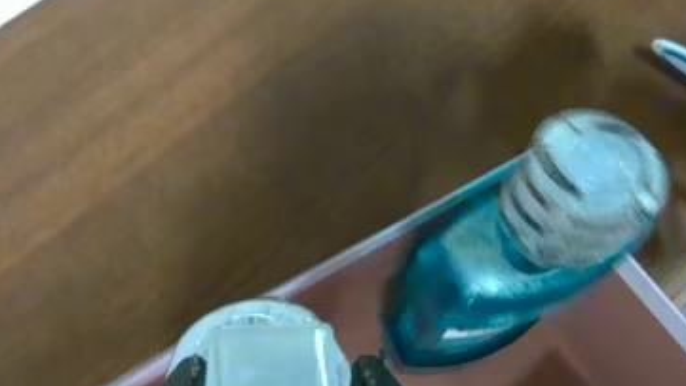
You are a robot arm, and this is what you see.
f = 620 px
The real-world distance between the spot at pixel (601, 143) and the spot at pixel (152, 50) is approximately 0.300 meters.
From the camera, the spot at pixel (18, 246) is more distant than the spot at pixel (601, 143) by 0.167 meters.
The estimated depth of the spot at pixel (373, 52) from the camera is 0.385 meters.
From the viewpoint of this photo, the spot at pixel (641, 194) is 0.154 meters away.
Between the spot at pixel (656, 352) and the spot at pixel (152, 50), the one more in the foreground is the spot at pixel (656, 352).
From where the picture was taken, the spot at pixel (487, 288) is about 0.189 meters away.
